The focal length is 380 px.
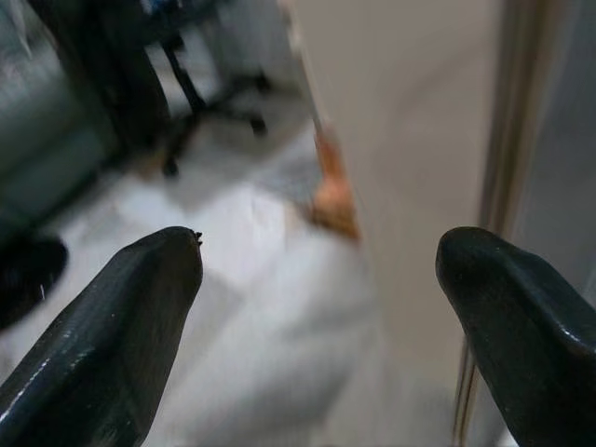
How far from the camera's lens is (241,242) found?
3.391 ft

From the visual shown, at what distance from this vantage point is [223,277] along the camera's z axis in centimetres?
97.4

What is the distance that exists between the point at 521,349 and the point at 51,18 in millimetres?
1218

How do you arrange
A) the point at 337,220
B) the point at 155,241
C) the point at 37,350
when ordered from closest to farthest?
the point at 37,350, the point at 155,241, the point at 337,220

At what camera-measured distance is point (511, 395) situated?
0.235 ft

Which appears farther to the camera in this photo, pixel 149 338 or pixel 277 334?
pixel 277 334

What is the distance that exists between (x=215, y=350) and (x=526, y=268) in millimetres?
857

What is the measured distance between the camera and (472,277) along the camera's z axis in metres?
0.083

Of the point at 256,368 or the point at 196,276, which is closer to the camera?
the point at 196,276

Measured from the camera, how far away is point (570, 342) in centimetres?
5.8

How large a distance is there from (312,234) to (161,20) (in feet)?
2.286

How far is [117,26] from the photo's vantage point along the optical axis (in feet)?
3.138

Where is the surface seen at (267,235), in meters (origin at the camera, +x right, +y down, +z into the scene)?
(-0.079, 0.030, 1.022)

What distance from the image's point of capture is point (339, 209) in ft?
3.051

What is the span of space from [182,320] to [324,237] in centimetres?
87.0

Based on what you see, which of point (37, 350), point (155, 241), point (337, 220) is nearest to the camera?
point (37, 350)

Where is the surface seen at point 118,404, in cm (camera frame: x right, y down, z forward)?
(-2.9, 2.9, 6.2)

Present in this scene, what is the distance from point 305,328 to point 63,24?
3.090ft

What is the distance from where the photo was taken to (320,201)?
0.959 metres

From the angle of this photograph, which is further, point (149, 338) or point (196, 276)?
point (196, 276)

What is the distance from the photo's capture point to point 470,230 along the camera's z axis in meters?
0.093

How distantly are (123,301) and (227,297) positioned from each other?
2.924 feet

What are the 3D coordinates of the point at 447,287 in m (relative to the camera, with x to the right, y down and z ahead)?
(0.038, 0.016, 0.096)
